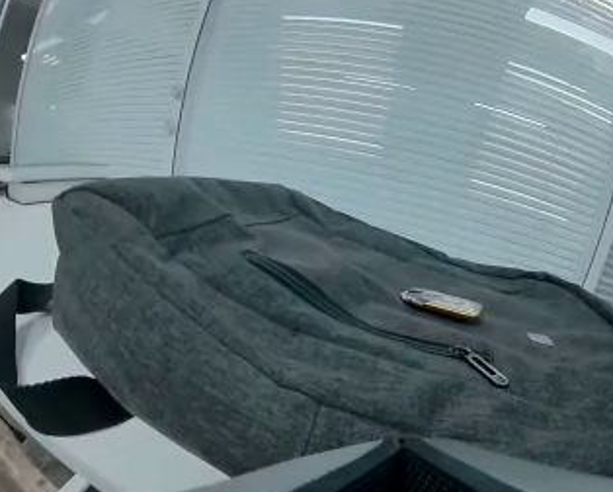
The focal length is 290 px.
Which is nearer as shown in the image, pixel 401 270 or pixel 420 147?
pixel 401 270

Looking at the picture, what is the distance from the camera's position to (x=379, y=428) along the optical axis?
0.098 m

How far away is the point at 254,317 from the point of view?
144 millimetres

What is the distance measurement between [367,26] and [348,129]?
0.254m

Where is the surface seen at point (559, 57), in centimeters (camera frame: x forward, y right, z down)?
(46.5, 51.8, -46.5)

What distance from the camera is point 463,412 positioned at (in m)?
0.102

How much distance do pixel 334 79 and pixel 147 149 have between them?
0.559 m

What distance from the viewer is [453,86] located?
569 millimetres

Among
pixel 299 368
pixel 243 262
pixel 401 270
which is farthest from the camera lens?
pixel 401 270

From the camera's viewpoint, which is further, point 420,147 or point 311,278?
point 420,147

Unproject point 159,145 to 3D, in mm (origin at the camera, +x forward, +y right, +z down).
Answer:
(844, -419, -284)

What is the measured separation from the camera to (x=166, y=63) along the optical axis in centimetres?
81.1

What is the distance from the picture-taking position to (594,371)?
5.01 inches

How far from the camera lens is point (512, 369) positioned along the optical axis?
0.455ft

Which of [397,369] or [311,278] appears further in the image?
[311,278]

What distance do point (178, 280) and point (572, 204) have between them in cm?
74.3

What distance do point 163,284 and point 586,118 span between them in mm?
806

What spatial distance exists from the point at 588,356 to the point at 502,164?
524mm

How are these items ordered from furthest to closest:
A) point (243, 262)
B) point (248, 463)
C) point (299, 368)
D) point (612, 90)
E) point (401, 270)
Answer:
point (612, 90) > point (401, 270) > point (243, 262) > point (299, 368) > point (248, 463)

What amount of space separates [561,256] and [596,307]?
43.9 cm

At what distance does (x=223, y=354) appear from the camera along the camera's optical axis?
11.5cm

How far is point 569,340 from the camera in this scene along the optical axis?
17.8cm

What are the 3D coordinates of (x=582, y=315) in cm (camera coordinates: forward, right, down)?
(19.9, 26.5, 6.0)
